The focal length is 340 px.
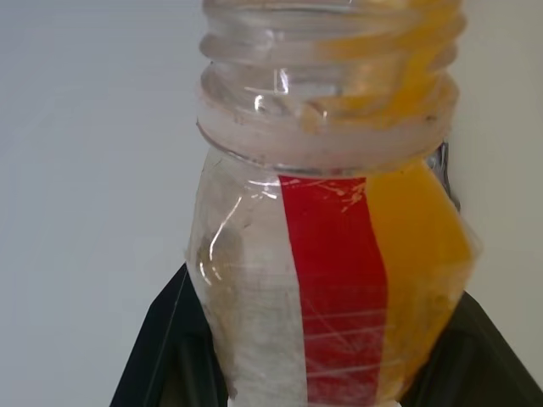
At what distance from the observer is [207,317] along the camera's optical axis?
6.6 cm

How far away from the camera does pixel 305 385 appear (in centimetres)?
6.4

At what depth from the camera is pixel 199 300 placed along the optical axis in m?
0.07

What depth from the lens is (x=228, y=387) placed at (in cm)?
6.8

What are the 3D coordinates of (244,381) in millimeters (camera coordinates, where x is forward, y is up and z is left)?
(67, -36, 6)

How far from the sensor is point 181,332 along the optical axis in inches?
2.46

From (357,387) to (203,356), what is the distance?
3.0 cm

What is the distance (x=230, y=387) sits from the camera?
68mm

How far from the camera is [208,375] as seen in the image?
0.07 metres

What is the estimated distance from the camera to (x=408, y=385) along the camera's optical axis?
68 mm

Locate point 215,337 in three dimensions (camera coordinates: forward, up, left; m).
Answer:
(0.067, -0.027, 0.011)

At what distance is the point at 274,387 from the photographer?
6.6cm

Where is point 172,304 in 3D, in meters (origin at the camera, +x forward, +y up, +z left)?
(0.068, -0.021, 0.020)
